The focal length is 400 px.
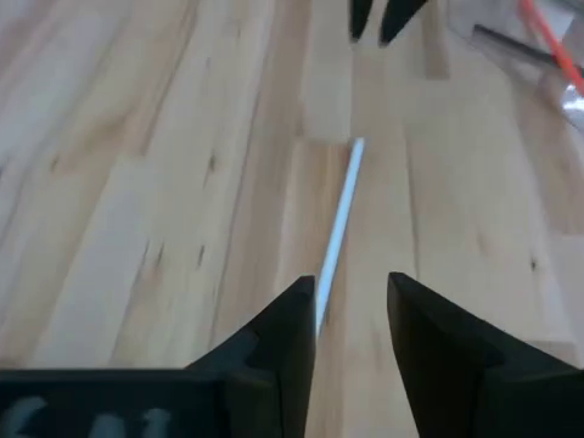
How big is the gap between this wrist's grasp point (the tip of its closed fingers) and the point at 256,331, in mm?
44

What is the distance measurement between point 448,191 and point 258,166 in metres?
0.141

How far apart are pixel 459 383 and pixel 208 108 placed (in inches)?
12.22

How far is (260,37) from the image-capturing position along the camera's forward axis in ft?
1.261

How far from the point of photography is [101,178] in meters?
0.296

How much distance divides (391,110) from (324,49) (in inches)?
3.86

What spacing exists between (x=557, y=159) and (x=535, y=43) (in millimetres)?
147

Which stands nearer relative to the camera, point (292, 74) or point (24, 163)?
point (24, 163)

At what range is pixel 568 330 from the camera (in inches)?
8.81

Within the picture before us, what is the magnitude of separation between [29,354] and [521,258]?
0.304m

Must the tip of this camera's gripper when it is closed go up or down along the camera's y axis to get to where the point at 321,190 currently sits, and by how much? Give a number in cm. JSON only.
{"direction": "up", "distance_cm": 4.1}

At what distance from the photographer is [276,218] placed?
0.272 meters

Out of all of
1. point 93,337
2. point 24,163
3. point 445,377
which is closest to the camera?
point 445,377

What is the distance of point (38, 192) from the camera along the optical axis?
29.1cm

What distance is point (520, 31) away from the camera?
0.378m

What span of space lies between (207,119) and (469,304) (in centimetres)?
23.9

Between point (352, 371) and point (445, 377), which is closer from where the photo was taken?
point (445, 377)

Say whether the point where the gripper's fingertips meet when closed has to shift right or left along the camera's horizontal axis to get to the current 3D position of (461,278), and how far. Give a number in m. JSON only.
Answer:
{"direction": "right", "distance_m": 0.092}

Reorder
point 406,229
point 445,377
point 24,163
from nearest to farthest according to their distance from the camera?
point 445,377 → point 406,229 → point 24,163

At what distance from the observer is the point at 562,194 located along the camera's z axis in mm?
276

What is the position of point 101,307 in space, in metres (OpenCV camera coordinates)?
(-0.115, 0.053, 0.243)

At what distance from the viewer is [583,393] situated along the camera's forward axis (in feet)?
0.120

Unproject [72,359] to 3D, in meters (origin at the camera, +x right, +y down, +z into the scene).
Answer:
(-0.124, 0.080, 0.227)

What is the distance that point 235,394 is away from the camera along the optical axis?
0.124 feet

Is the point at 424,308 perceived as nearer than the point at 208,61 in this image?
Yes

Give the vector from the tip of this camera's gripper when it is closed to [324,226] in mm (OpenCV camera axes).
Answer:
(6, -15, 159)

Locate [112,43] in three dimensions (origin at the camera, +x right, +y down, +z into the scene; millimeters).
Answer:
(-171, -168, 384)
